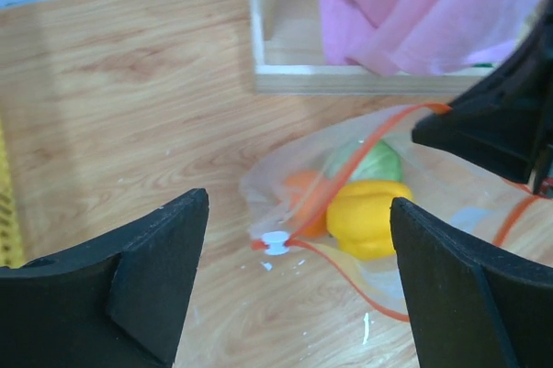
**Question:** How far left or right of the fingertips is the yellow pepper at (358, 213)?
a: right: 5.3 cm b: left: 5.3 cm
**Answer:** a

**Question:** Give the straight-line distance between the yellow basket at (11, 240) and the tool tip.
a: 22.1 cm b: 36.9 cm
**Answer:** b

**Question:** How far away does the yellow pepper at (358, 213) sit from the point where this was shot?
a: 158.3 cm b: 15.3 cm c: 33.3 cm d: 72.6 cm
**Answer:** c

